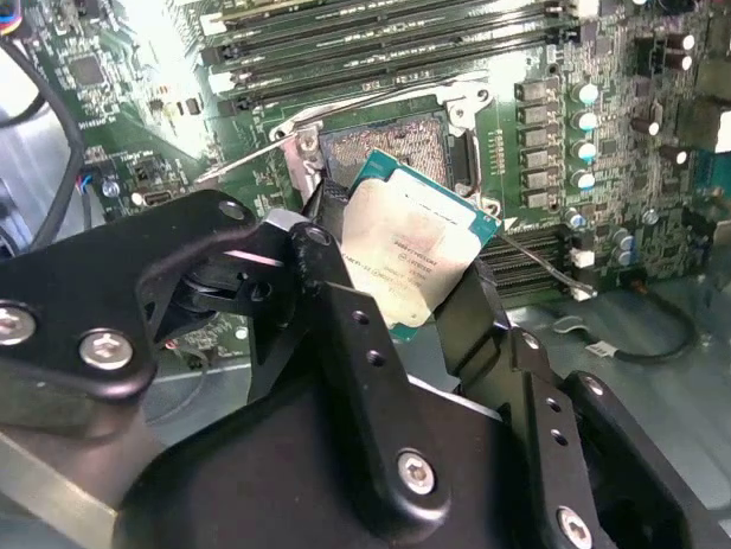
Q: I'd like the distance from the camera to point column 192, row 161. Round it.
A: about 0.22 meters
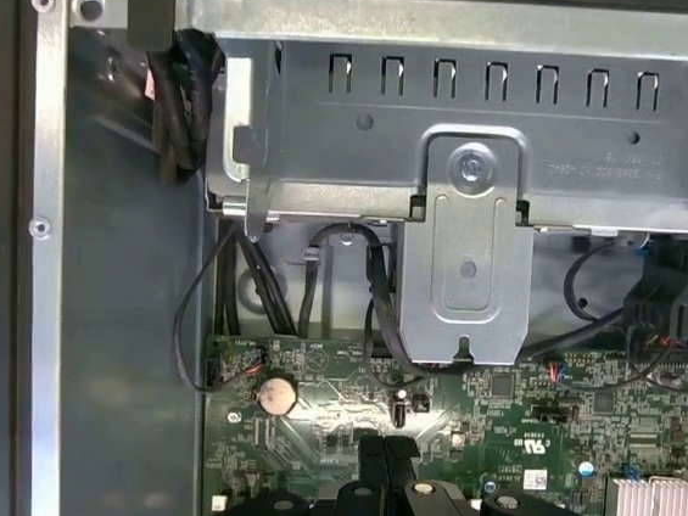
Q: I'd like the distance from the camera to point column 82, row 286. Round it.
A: about 0.14 meters
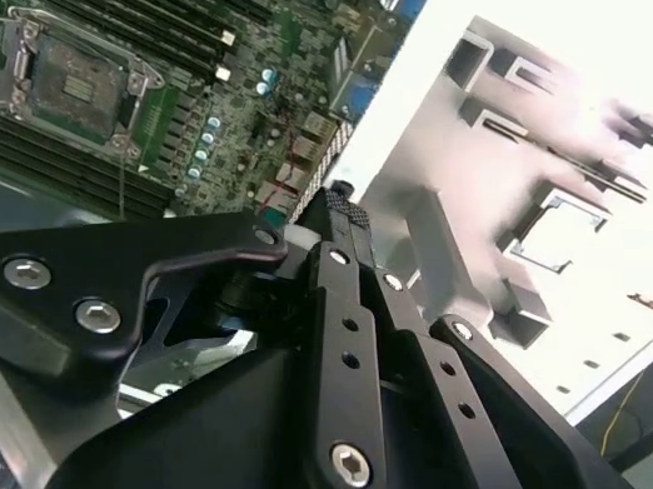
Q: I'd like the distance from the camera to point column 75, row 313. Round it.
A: about 0.07 meters
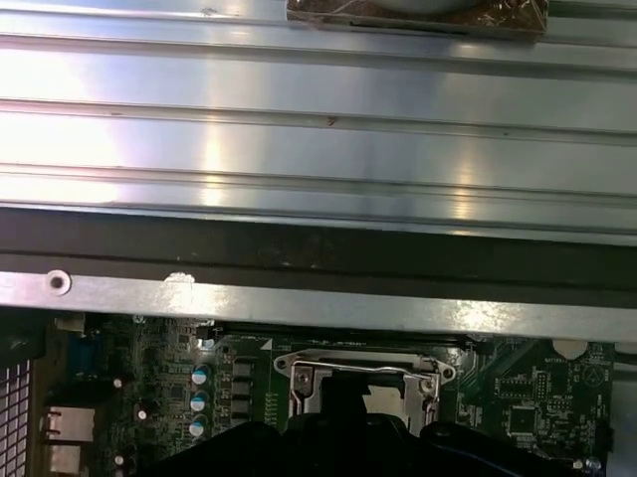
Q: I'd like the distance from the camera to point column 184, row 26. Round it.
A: about 0.25 meters
